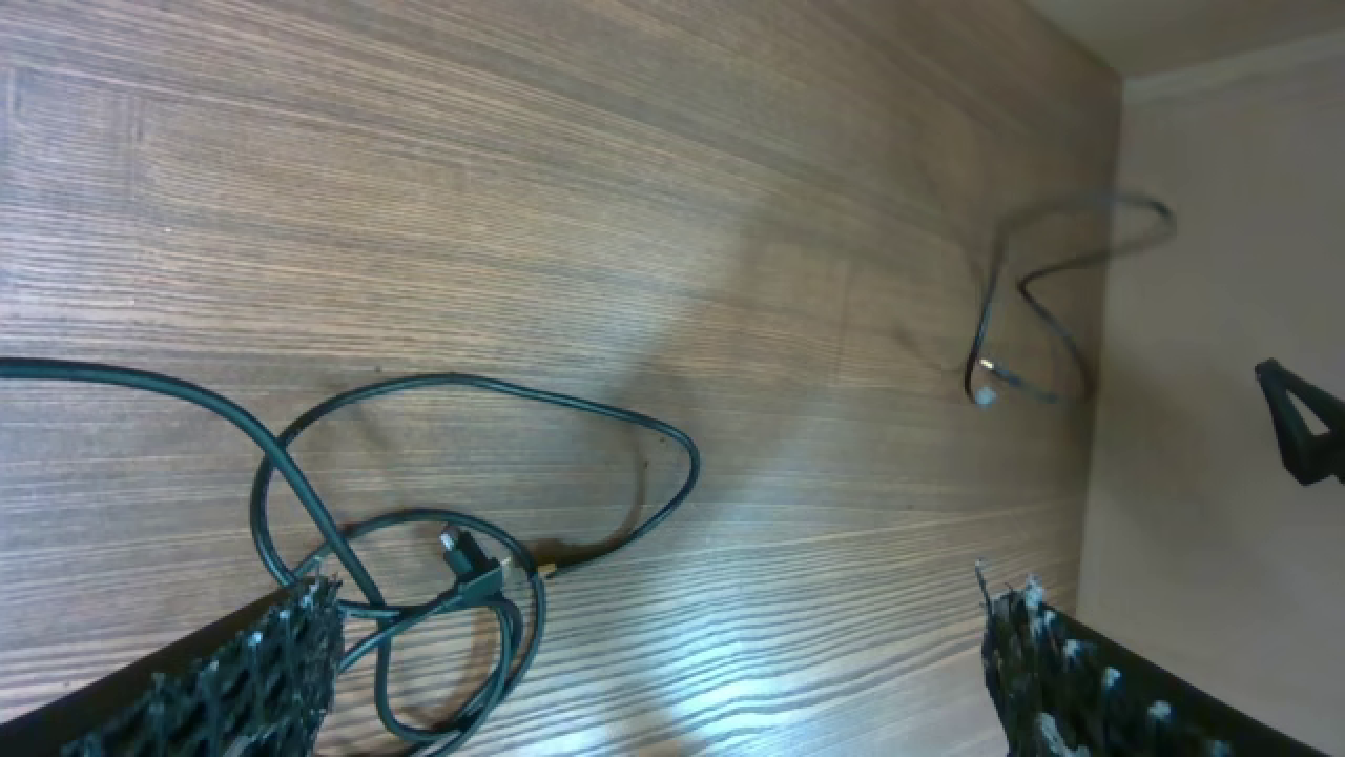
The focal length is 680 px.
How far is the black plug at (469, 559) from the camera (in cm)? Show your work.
Physical size ≈ 4.0 cm
Opposite edges: (455, 527), (486, 596)
Size in the image = sqrt((486 - 455)^2 + (596 - 527)^2) = 76 px
Distance = focal length * physical size / size in the image = 680 * 4.0 / 76 = 35.8 cm
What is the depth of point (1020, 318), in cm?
69.5
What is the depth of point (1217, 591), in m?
0.709
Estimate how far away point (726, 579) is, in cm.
47.9
